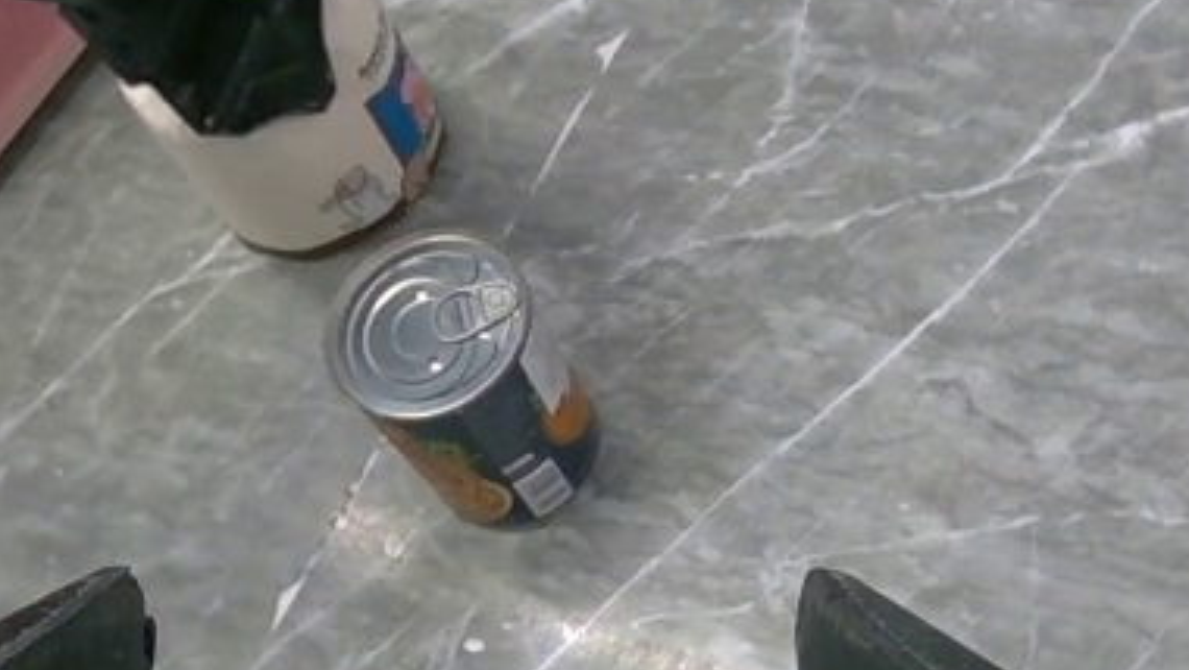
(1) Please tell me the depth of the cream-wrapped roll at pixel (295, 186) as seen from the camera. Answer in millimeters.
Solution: about 540 mm
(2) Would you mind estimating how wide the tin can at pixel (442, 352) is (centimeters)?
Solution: about 6.5 cm
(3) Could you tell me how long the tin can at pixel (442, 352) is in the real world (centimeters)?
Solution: about 11.9 cm
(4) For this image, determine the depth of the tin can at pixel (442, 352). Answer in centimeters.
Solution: about 41.8 cm
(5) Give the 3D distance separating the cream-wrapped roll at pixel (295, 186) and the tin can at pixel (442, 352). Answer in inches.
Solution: about 6.4 in
